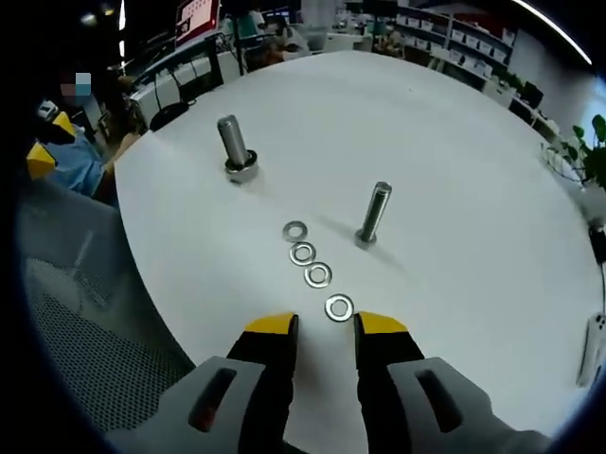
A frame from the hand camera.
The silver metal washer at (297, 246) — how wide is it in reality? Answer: Just about 2 cm.
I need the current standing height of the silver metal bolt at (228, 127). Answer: It stands 7 cm high.
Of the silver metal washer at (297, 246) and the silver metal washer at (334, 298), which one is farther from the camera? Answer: Looks like the silver metal washer at (297, 246).
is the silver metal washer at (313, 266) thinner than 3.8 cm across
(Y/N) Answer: Y.
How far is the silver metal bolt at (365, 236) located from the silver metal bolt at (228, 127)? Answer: They're about 15 cm apart.
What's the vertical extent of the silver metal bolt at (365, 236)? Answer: I'd say 6 cm.
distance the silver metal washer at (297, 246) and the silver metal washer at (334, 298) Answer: That's roughly 5 cm.
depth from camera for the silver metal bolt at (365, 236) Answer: That's 14 cm.
